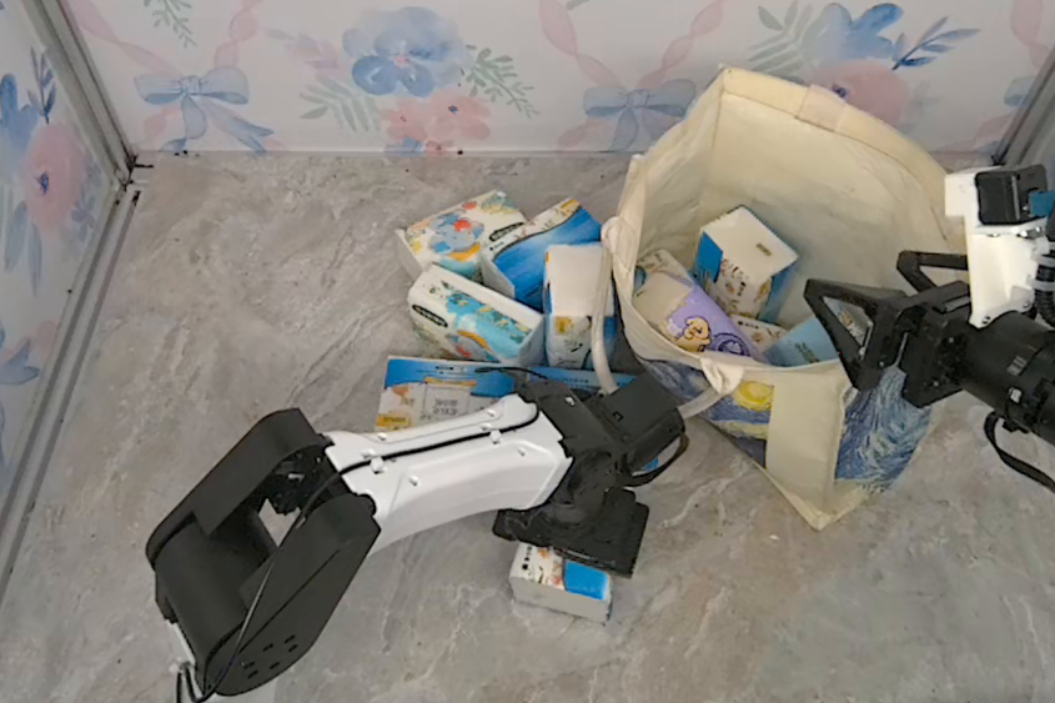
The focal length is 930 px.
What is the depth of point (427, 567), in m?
0.90
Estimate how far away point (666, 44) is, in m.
1.15
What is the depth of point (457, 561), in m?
0.90
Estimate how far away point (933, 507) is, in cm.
93.5
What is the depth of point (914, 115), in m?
1.23
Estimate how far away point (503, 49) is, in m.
1.15
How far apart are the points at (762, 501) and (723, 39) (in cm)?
54.6
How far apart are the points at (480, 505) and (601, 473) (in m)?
0.11
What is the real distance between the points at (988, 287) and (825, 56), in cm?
67.2
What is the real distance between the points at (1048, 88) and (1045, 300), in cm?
75.3
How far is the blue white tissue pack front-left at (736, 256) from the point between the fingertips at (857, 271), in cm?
33.1
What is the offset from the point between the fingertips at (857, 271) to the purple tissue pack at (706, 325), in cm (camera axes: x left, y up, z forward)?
6.9, -5.0, 17.3
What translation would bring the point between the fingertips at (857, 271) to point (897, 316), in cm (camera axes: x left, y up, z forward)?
1.5, -2.4, -10.3
